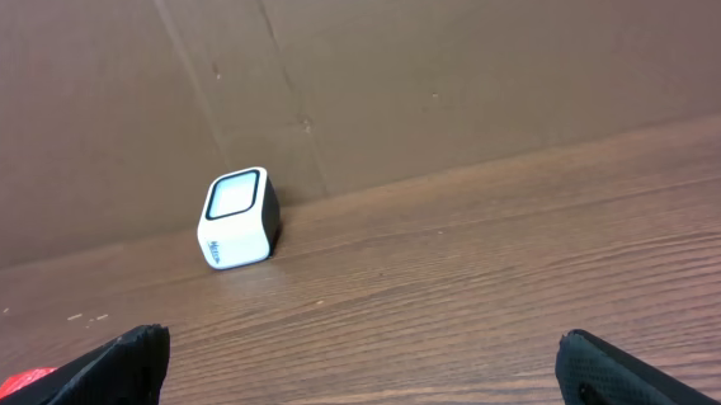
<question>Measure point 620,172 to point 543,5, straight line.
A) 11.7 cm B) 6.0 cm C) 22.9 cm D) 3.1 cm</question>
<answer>C</answer>
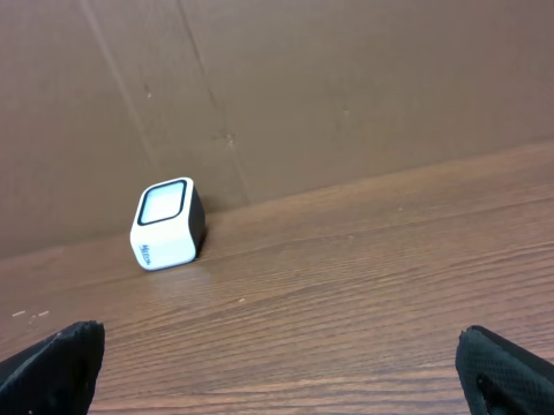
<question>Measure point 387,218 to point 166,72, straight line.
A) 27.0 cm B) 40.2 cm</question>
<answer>B</answer>
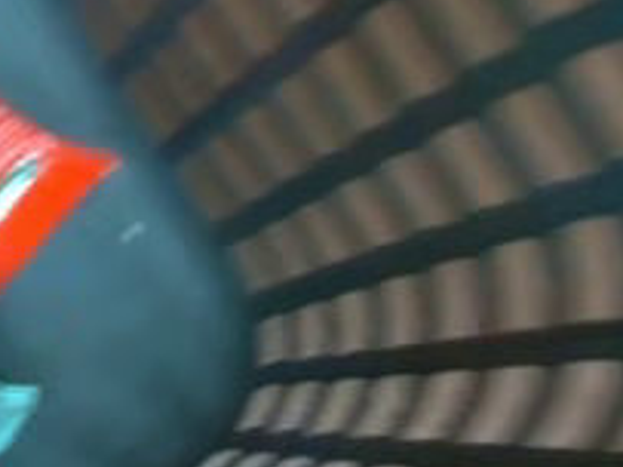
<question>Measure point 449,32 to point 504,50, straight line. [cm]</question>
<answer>1.5 cm</answer>
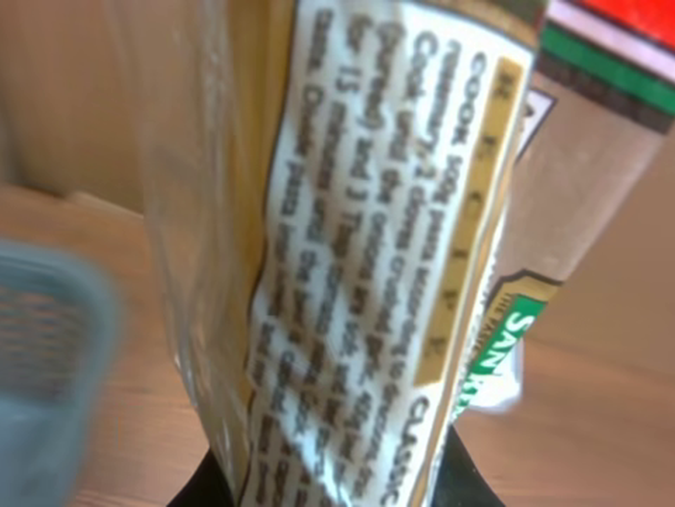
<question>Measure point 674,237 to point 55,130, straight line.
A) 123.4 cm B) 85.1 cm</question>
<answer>B</answer>
